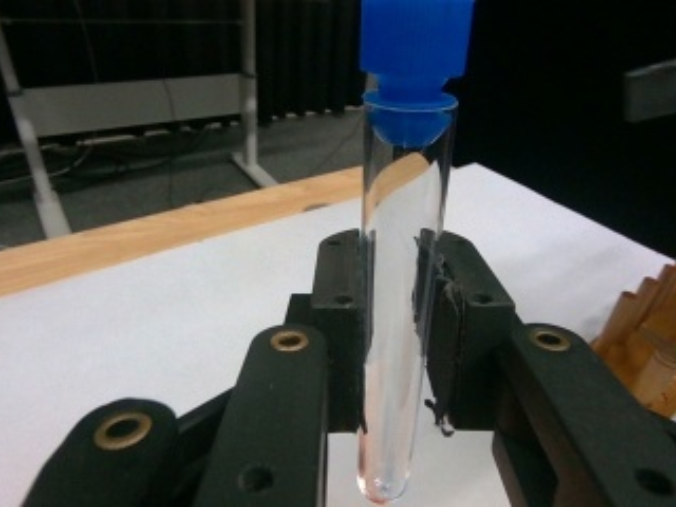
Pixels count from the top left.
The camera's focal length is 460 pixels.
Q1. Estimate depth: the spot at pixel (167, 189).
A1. 1.76 m

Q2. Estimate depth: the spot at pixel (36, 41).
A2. 1.55 m

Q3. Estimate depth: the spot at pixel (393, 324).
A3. 0.08 m

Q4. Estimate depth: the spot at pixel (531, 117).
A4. 1.05 m

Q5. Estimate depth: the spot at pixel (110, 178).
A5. 1.79 m

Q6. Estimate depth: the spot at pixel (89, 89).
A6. 1.48 m

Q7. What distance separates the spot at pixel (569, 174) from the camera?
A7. 0.99 m

